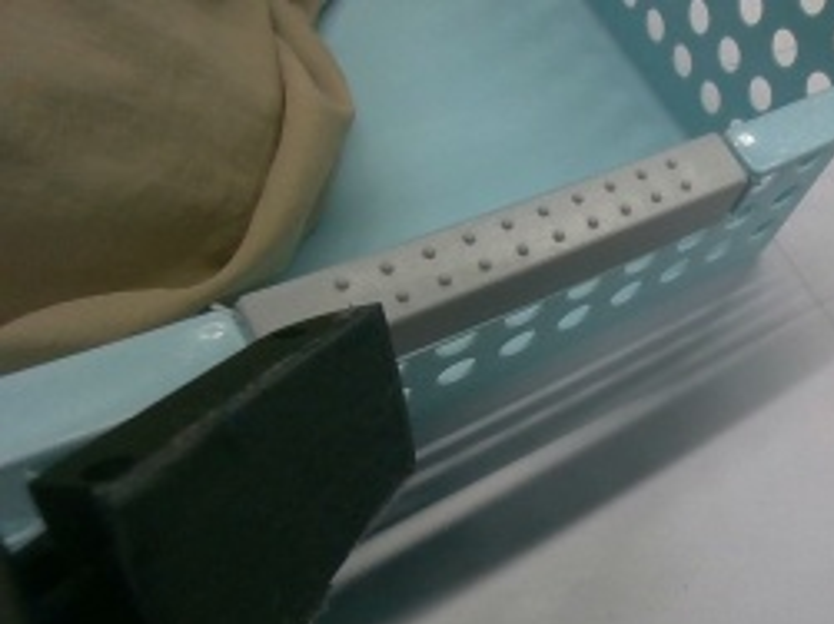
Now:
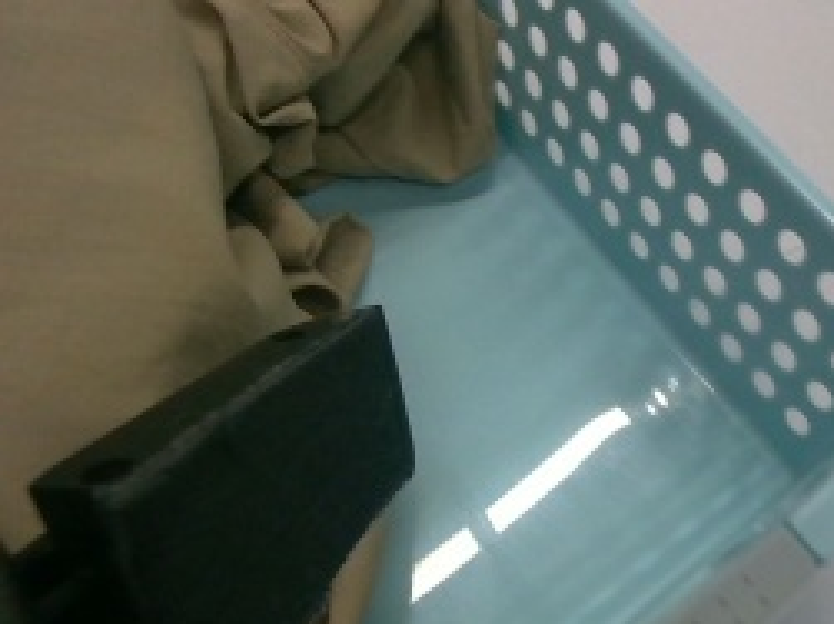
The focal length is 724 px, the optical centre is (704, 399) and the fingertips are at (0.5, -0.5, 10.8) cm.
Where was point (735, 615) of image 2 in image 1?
[650, 188]
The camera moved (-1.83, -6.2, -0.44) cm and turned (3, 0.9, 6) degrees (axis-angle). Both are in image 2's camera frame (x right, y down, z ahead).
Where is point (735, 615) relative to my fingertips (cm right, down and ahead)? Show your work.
Match in image 1: (650, 188)
Lens distortion: small
Corrected for the turn = (650, 188) rotated by (-3, -0.9, -6) degrees = (620, 235)
Disparity in y = 235 - 615 = -380 px
Pixels from centre = 235 - 399 = -164 px
Depth = (focal length × move down - pixels from centre × move ahead) / disparity = (724 × (-6.2) - (-164) × (-0.44)) / (-380) = (-4488.8 - 72.16) / (-380) = -4560.96 / (-380) = 12.0 cm
Right of the camera = (x - centre x) × depth / focal length = (735 - 704) × 12.0 / 724 = 0.5 cm
Down from the camera = (y - centre y) × depth / focal length = (615 - 399) × 12.0 / 724 = 3.6 cm
From the fingertips = (right, down, depth) - fingertips = (0.5, 3.6, 12.0) - (0.5, -0.5, 10.8) = (0.0, 4.1, 1.2) cm
Between the fingers? no
